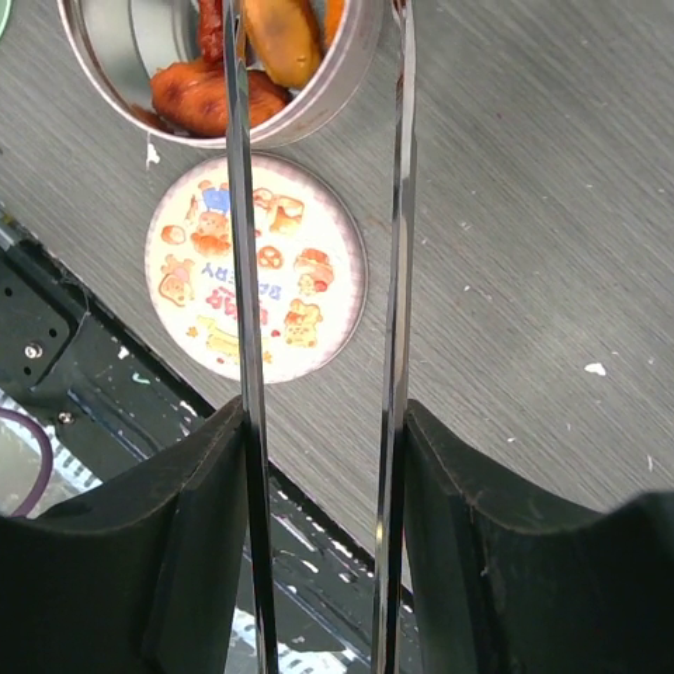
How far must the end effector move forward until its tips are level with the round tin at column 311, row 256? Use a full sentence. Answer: The remaining forward travel before the fingers are even with the round tin at column 311, row 256 is 14.8 centimeters.
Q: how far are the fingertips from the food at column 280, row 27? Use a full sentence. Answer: Measured at the fingertips, my distance to the food at column 280, row 27 is 19.7 centimeters.
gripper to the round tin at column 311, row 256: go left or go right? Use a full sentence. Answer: In this image, the round tin at column 311, row 256 sits on the gripper's left.
